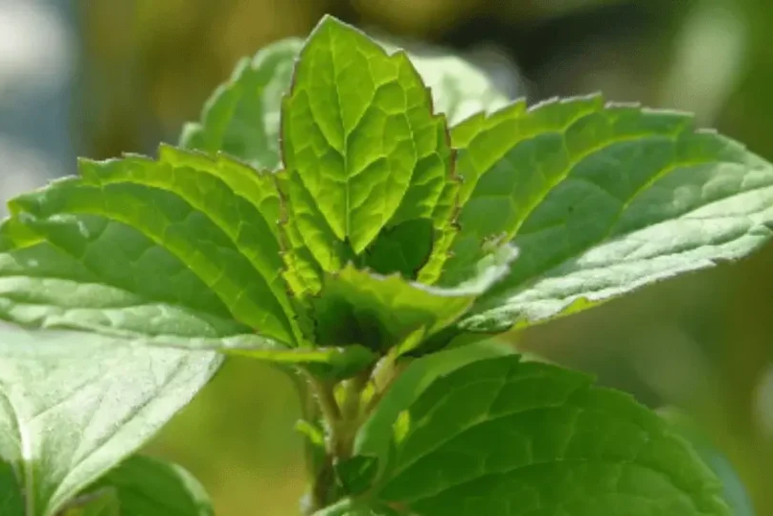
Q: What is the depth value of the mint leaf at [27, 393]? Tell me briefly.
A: Measured from the camera, the mint leaf at [27, 393] is 155 millimeters away.
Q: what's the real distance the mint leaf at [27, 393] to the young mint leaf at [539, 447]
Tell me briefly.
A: From the mint leaf at [27, 393] to the young mint leaf at [539, 447] it is 54 millimeters.
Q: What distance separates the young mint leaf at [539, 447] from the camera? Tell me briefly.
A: In camera coordinates, the young mint leaf at [539, 447] has a depth of 141 millimeters.
